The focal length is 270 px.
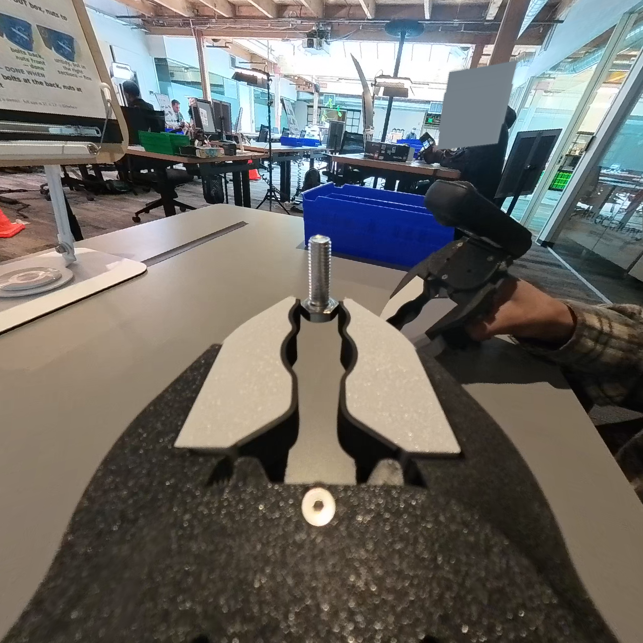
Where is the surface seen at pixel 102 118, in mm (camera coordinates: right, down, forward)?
(-282, -261, 347)

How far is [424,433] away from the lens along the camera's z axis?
67 mm

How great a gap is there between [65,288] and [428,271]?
1.480 ft

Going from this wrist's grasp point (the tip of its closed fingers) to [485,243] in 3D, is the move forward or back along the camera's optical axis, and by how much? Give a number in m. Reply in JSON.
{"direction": "forward", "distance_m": 0.116}

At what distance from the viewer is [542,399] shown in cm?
26.8

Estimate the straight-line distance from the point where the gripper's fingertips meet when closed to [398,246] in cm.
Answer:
41.4

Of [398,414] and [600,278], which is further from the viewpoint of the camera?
[600,278]

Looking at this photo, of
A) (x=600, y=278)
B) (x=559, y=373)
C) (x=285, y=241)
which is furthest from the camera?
(x=600, y=278)

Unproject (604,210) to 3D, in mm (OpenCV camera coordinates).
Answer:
(2905, -1136, 2768)

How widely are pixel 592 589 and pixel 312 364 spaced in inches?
9.10

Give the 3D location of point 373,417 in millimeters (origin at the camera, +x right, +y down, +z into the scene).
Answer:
(14, 25, 71)

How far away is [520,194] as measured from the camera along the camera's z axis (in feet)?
4.982

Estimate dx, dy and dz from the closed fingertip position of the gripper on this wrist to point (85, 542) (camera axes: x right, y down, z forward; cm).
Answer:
(-4.1, 4.9, -9.6)

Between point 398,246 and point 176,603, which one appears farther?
point 398,246

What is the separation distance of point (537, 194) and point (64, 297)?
5.517 m

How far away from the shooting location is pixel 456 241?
0.954 ft

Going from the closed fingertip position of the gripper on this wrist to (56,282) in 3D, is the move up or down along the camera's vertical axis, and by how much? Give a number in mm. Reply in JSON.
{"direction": "up", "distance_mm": 41}

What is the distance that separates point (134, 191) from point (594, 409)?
4999mm

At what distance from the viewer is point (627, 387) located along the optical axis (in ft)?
0.919

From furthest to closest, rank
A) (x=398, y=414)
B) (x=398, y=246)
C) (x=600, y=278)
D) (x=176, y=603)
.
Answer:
(x=600, y=278) → (x=398, y=246) → (x=398, y=414) → (x=176, y=603)

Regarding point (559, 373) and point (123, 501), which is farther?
point (559, 373)

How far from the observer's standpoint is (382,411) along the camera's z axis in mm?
72

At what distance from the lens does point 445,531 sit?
4.7 cm

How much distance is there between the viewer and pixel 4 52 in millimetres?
262

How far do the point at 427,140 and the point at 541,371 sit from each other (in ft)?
8.346

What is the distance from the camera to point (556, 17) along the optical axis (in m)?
4.538

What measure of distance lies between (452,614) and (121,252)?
1.912 ft
